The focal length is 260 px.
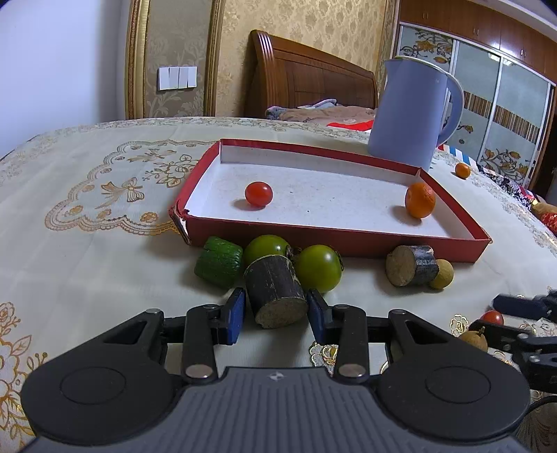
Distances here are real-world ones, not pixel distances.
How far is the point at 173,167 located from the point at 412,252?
306 mm

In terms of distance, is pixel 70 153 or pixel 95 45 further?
pixel 95 45

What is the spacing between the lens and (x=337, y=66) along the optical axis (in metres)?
1.61

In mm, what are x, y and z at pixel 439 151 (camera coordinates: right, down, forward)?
(568, -281, 746)

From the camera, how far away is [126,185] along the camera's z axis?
279mm

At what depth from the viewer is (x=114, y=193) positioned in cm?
26.3

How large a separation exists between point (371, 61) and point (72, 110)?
8.843 feet

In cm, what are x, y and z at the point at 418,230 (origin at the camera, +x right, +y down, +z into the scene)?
(16.8, -0.2, 27.5)

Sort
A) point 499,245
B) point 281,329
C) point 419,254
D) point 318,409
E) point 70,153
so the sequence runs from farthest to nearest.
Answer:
point 70,153 → point 499,245 → point 419,254 → point 281,329 → point 318,409

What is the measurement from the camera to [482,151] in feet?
8.24

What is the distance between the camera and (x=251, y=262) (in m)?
0.17

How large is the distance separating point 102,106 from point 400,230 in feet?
3.28

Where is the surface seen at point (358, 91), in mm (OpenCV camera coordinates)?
(723, -1232, 1971)

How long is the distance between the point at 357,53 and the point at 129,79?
81.28 inches

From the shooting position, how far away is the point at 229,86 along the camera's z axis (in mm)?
1084

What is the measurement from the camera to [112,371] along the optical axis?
5.2 centimetres

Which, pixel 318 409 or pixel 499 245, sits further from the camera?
pixel 499 245

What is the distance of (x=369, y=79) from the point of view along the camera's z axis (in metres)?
2.13

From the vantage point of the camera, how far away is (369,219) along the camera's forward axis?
280 millimetres

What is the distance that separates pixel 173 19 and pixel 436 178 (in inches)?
39.34

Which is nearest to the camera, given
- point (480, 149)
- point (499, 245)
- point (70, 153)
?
point (499, 245)

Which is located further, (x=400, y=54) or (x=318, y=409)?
(x=400, y=54)

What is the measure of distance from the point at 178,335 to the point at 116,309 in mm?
84
